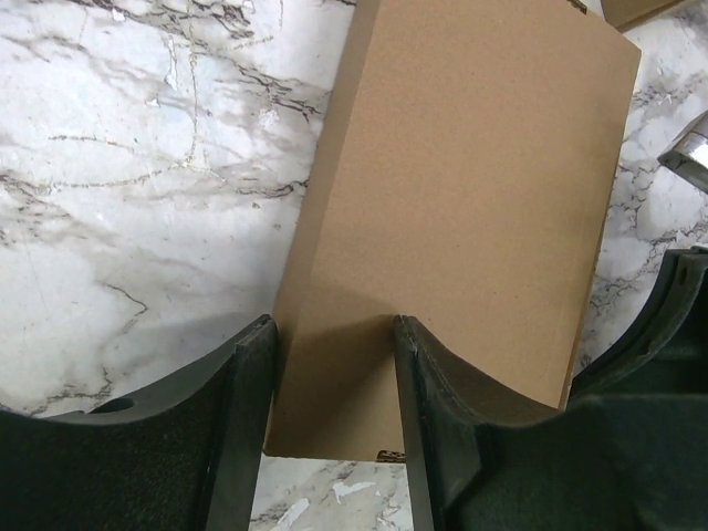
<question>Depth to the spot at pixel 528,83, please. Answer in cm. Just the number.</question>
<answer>16.8</answer>
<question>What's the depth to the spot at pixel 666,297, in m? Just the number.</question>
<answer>0.184</answer>
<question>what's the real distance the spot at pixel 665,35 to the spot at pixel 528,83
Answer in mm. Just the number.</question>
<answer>185</answer>
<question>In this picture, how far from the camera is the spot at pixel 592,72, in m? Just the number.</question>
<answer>0.182</answer>
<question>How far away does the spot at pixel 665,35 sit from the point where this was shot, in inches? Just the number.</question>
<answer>10.8</answer>
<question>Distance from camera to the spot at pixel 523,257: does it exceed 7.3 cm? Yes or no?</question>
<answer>Yes</answer>
